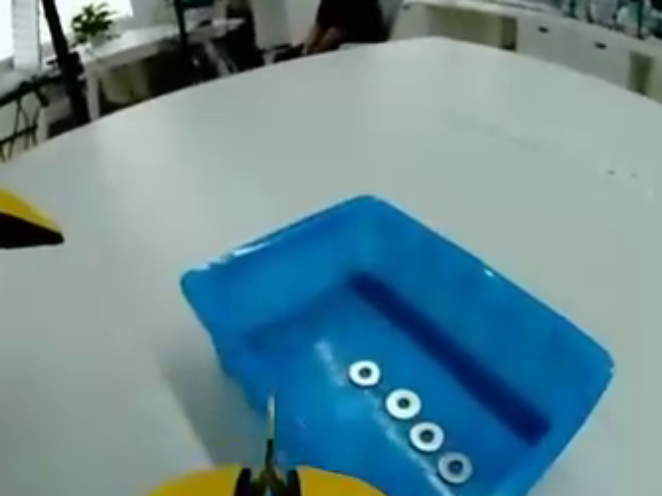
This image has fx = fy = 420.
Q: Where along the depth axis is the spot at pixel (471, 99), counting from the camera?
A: 57.3 centimetres
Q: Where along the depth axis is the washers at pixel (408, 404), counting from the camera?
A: 19.1 centimetres
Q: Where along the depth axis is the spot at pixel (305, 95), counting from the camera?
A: 60.3 centimetres
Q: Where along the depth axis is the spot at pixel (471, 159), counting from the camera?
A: 41.0 centimetres
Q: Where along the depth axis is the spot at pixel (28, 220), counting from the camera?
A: 16.3 centimetres
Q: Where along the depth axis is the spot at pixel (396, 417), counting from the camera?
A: 18.4 centimetres
